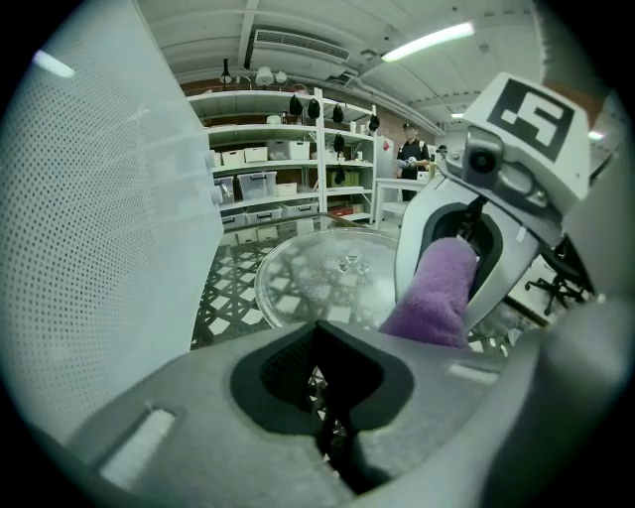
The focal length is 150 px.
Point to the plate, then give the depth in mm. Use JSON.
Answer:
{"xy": [326, 274], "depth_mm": 198}

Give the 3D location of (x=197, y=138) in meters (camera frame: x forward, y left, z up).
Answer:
(0.172, 0.193, 0.182)

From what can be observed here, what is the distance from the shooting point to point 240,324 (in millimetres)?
135

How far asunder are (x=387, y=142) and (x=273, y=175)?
2.012 m

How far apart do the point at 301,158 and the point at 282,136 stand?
1.655 feet

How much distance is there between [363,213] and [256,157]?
187.3cm

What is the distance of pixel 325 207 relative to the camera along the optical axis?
2017mm

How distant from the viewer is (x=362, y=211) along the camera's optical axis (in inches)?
101.17

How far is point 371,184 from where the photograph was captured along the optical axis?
2.256 m

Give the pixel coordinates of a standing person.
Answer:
(411, 153)

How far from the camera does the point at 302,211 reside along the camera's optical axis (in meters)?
1.883

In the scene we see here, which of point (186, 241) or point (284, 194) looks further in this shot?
point (284, 194)

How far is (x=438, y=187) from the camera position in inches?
3.88

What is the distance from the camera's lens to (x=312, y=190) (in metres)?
1.988

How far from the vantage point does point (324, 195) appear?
193.0cm

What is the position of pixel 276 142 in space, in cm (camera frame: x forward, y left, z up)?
(141.6, 43.9, 118.3)

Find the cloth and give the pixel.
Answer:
[437, 297]

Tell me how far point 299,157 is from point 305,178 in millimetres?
655

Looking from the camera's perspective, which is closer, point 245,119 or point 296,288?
point 296,288

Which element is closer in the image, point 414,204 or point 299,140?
point 414,204
